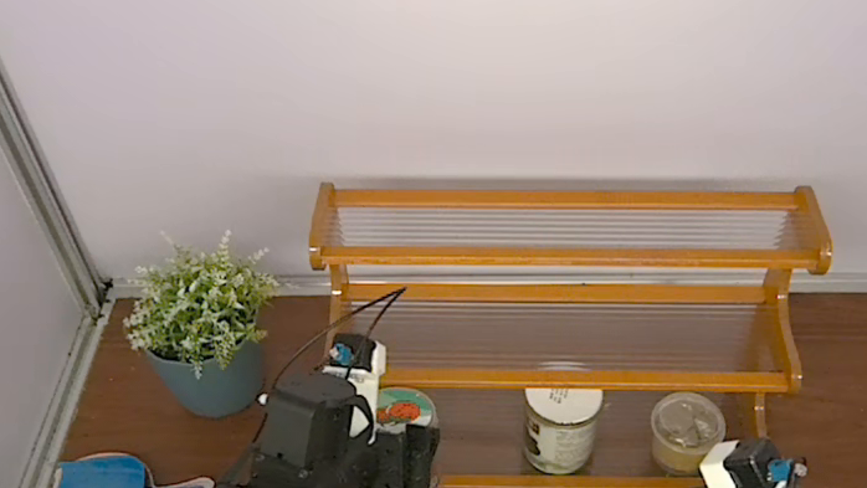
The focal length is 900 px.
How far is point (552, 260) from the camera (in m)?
0.85
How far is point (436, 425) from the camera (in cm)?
88.0
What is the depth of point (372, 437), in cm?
78.2
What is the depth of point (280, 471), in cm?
66.6
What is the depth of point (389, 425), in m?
0.87
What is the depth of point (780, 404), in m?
1.11
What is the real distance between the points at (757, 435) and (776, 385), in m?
0.12
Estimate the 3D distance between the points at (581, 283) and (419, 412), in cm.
50.2
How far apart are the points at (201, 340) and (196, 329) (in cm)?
1.4
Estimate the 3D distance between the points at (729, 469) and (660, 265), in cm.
27.4
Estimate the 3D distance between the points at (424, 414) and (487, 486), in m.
0.18
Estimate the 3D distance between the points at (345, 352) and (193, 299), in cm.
30.2
